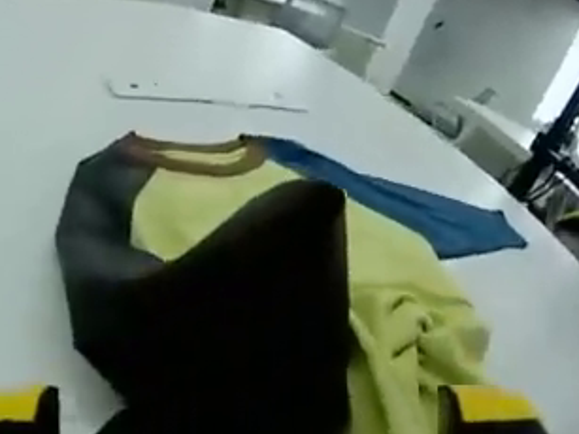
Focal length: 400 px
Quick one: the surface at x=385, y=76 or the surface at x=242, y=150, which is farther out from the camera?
The surface at x=385, y=76

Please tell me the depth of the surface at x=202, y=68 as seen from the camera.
About 0.564 m

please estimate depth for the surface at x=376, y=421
About 0.165 m

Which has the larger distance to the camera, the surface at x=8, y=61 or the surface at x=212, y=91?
The surface at x=212, y=91

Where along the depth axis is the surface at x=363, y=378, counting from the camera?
About 0.169 m

